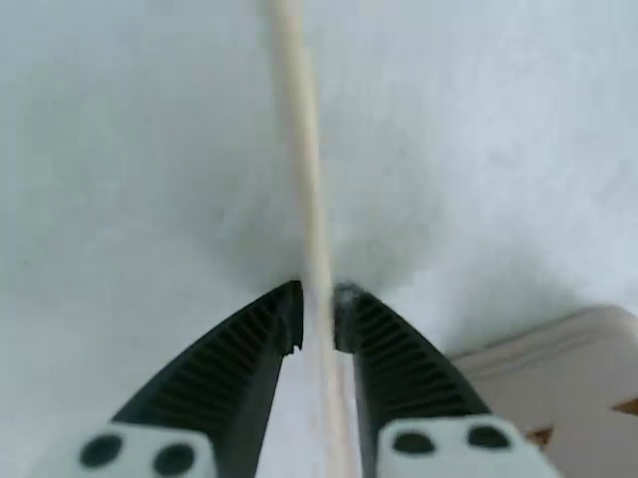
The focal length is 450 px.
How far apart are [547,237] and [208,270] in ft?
0.324

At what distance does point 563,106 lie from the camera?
0.389 feet

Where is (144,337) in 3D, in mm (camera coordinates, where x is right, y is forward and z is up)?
(-51, 138, -32)

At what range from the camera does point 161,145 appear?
115 mm

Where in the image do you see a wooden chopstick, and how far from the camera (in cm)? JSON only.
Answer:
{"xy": [301, 149], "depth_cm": 12.0}

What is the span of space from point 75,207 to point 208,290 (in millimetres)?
42

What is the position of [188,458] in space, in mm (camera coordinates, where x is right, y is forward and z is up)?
(-21, 75, -37)

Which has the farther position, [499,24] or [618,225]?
[618,225]

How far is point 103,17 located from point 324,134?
0.058 m

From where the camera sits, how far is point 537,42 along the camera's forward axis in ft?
0.370

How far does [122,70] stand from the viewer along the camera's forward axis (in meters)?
0.109

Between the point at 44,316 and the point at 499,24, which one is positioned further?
the point at 44,316

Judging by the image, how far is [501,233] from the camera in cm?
13.1

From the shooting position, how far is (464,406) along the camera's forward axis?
8.7cm

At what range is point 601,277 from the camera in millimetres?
138

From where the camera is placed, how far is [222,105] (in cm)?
11.4

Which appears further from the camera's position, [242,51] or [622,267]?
[622,267]

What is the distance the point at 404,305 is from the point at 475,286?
0.072 feet
